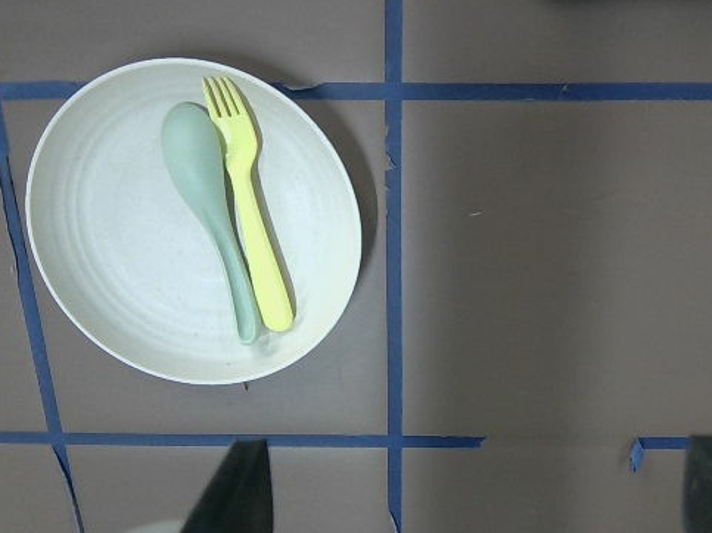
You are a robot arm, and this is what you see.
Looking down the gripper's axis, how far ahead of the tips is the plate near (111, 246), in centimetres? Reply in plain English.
The plate is 27.8 cm ahead.
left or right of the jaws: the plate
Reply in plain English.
Hmm, left.
